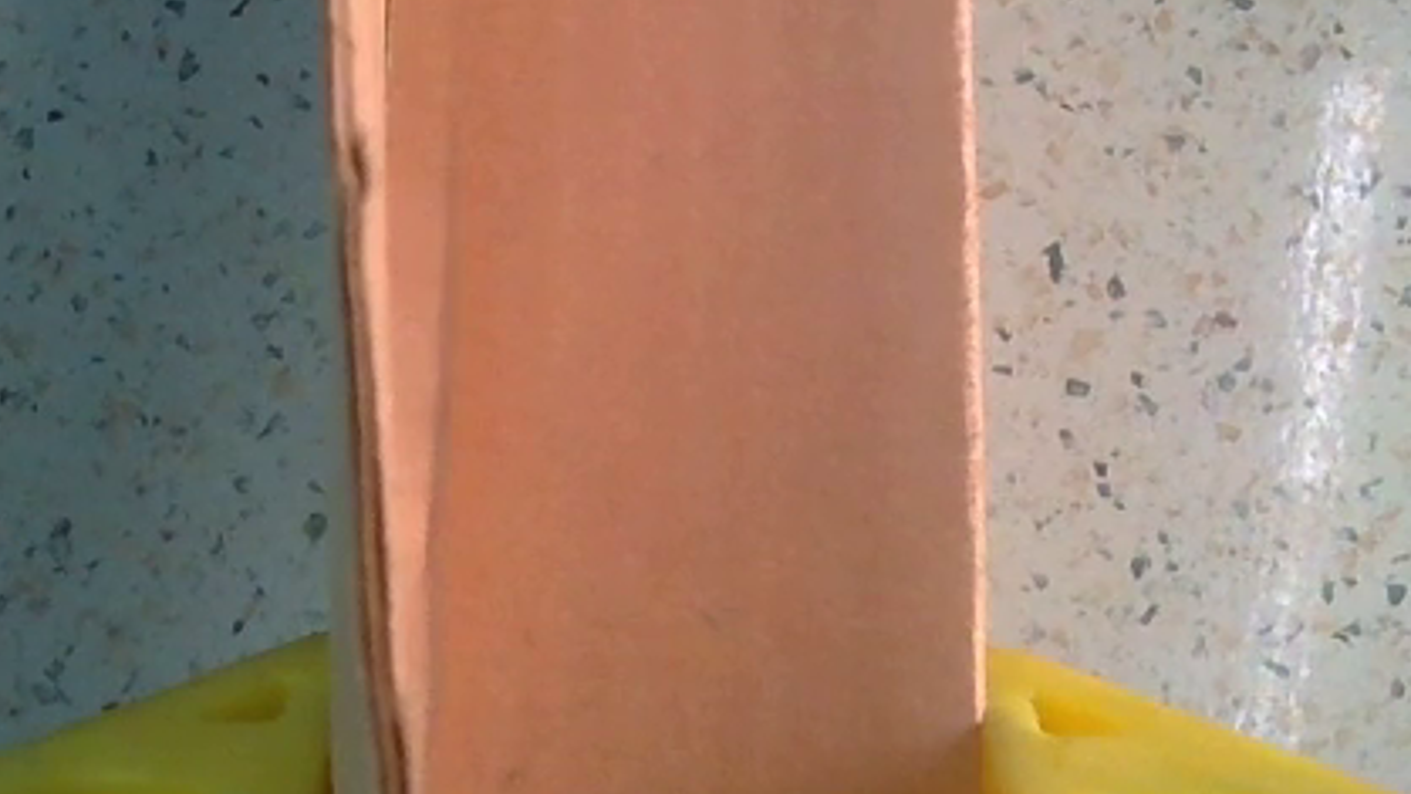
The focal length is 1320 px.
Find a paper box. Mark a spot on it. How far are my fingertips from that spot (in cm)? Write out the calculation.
Where the fingertips would meet: pixel (659, 724), depth ≈ 9.3 cm
Paper box: pixel (659, 633), depth ≈ 7.3 cm
Forward = object depth - fingertip depth = 7.3 - 9.3 = -2.0 cm
Right of the fingertips ≈ 0.0 cm
Down from the fingertips ≈ -1.3 cm
Straight-line distance = √(forward² + right² + down²) = √((-2.0)² + 0.0² + (-1.3)²) = 2.4 cm
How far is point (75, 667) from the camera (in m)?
0.182
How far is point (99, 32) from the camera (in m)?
0.199
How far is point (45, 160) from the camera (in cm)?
19.6
